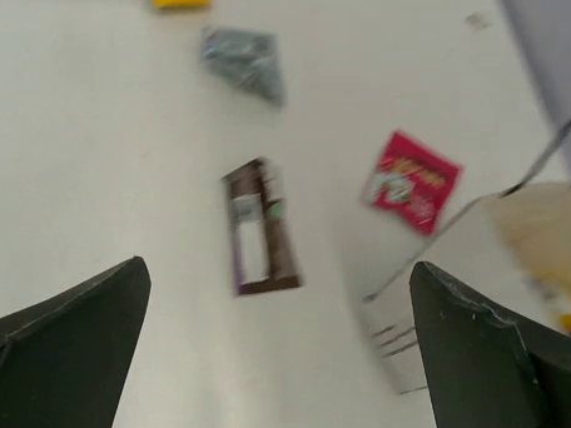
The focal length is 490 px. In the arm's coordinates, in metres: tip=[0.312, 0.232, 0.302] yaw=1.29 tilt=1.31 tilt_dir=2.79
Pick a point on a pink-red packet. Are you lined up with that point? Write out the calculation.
Pink-red packet: pixel (412, 183)
Spot straight below the gripper: (206, 376)
Offset right in the image ≈ 0.201 m
Offset up in the image ≈ 0.204 m
Image right, in the arm's axes = (cos(yaw), sin(yaw)) = (cos(1.29), sin(1.29)) = (0.277, 0.961)
Image up, in the arm's axes = (-sin(yaw), cos(yaw)) = (-0.961, 0.277)
Move = offset right · image right + offset up · image up = 0.201 · (0.277, 0.961) + 0.204 · (-0.961, 0.277) = (-0.140, 0.250) m
New position = tip + move = (0.312, 0.232) + (-0.140, 0.250) = (0.172, 0.482) m
Distance to move = √((-0.140)² + 0.250²) = 0.287 m
Lined up (within 0.02 m)? 0.287 ≥ 0.02, so no
